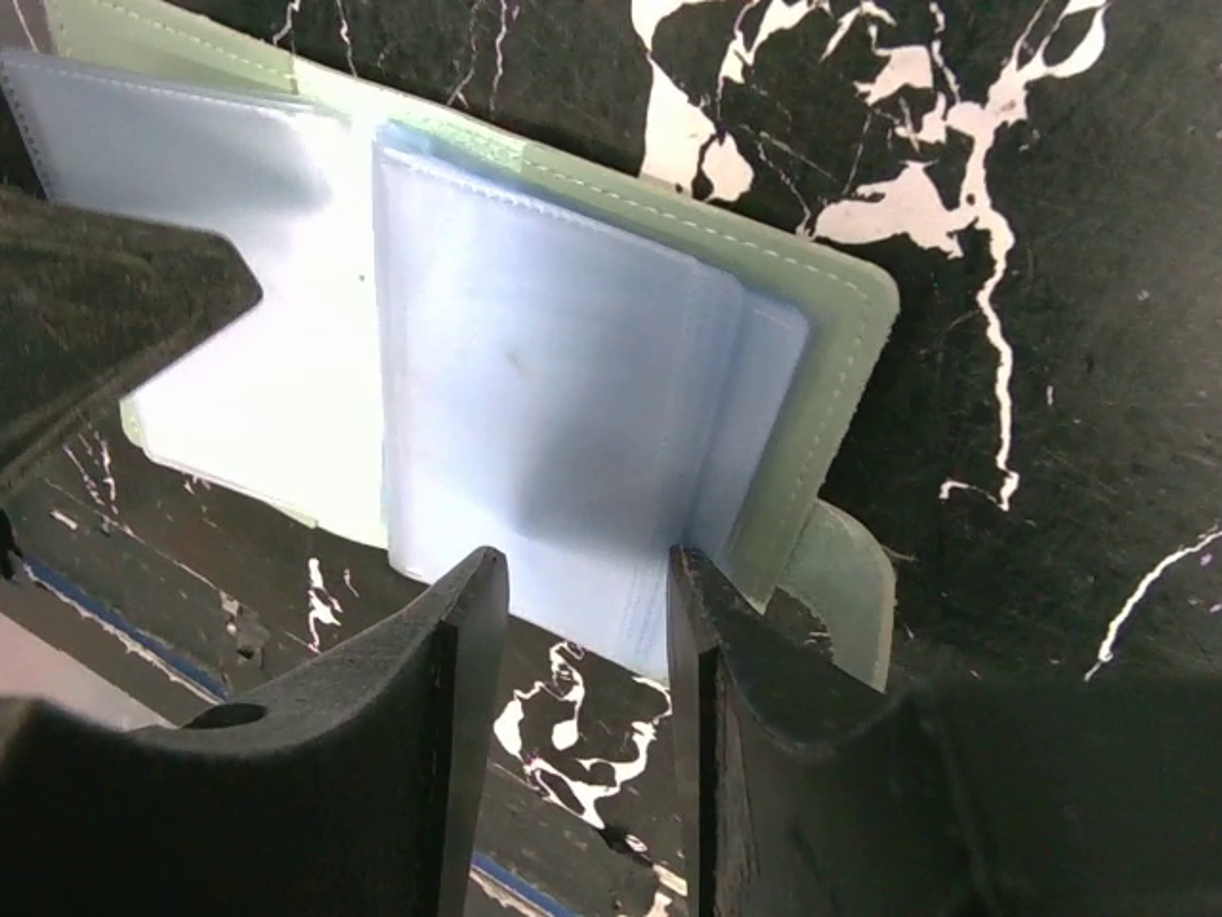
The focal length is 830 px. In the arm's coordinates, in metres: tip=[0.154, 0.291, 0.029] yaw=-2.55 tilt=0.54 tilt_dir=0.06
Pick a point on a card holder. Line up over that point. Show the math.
Card holder: pixel (262, 411)
Spot straight below the gripper: (598, 544)
Gap right in the picture ≈ -0.081 m
Gap up in the picture ≈ 0.009 m
Picture right, in the arm's axes = (cos(yaw), sin(yaw)) = (cos(-2.55), sin(-2.55)) = (-0.830, -0.558)
Picture up, in the arm's axes = (-sin(yaw), cos(yaw)) = (0.558, -0.830)
Move = gap right · picture right + gap up · picture up = -0.081 · (-0.830, -0.558) + 0.009 · (0.558, -0.830) = (0.072, 0.038) m
Goal = tip + move = (0.154, 0.291) + (0.072, 0.038) = (0.226, 0.329) m
Length of the move = √(0.072² + 0.038²) = 0.081 m
Lined up to begin with (within 0.02 m)? 0.081 ≥ 0.02, so no
